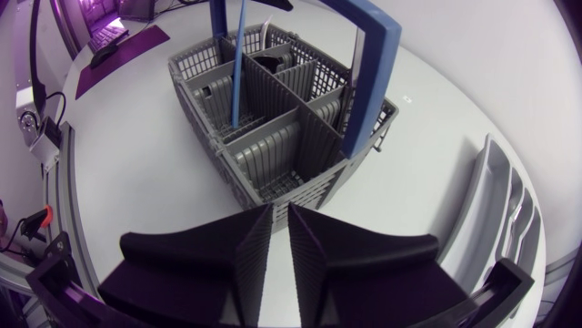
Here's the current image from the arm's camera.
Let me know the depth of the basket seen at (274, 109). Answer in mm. 213 mm
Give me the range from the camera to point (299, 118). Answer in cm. 18.6 cm
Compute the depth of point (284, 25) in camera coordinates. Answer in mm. 513 mm
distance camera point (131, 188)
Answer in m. 0.235 m
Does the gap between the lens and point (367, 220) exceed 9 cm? Yes
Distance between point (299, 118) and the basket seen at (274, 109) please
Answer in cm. 3.9 cm
